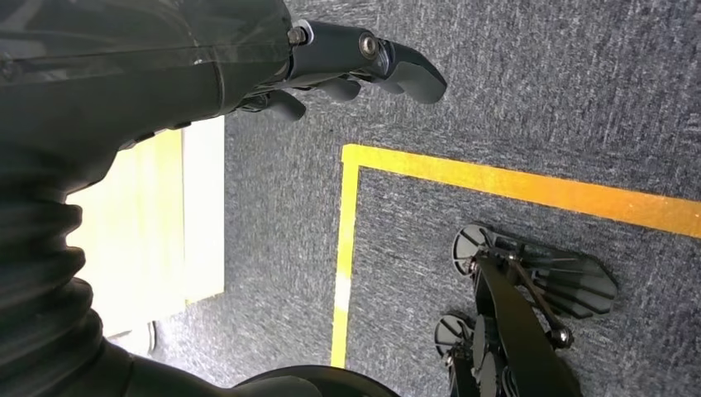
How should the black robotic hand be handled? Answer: Gently, without forcing the fingers
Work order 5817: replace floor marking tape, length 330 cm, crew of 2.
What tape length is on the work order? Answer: 330 cm
distance camera the floor tape located at column 497, row 184 Answer: 47.3 cm, roughly.
What distance is there between point column 662, row 307 and point column 321, row 203? Answer: 50.4 cm or so.
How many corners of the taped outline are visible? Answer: One
depth from camera for point column 662, row 307 Answer: 39.5 cm, roughly.
In this image, is point column 660, row 40 over 20 cm away from the camera? Reply YES or NO. Answer: YES
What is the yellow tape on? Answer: Grey carpet
